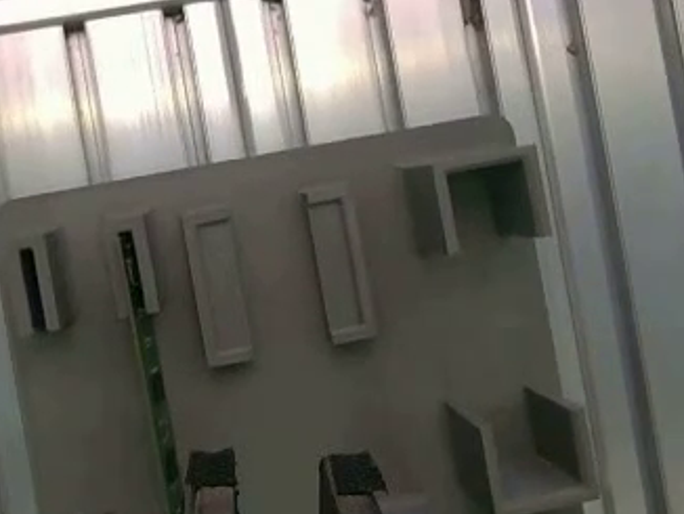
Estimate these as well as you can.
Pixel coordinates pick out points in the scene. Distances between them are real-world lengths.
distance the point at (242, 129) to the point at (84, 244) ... 7.6 cm.
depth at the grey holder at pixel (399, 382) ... 33.4 cm.
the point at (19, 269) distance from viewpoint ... 28.6 cm.
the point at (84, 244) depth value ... 31.0 cm.
